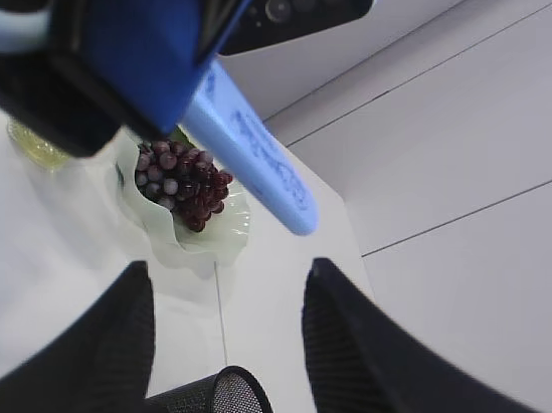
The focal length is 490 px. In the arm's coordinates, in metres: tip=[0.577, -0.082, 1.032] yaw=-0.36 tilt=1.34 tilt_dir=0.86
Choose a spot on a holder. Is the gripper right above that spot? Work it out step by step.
Holder: at (209, 400)
Where the gripper would land: left of the image
Error right in the image ≈ 0.209 m
Error up in the image ≈ 0.050 m
Image right, in the arm's axes = (cos(yaw), sin(yaw)) = (cos(-0.36), sin(-0.36)) = (0.936, -0.352)
Image up, in the arm's axes = (-sin(yaw), cos(yaw)) = (0.352, 0.936)
Move = error right × image right + error up × image up = 0.209 × (0.936, -0.352) + 0.050 × (0.352, 0.936) = (0.213, -0.027) m
New position = tip + move = (0.577, -0.082) + (0.213, -0.027) = (0.790, -0.109) m
Length of the move = √(0.213² + (-0.027)²) = 0.215 m
Lined up (within 0.02 m)? 0.215 ≥ 0.02, so no
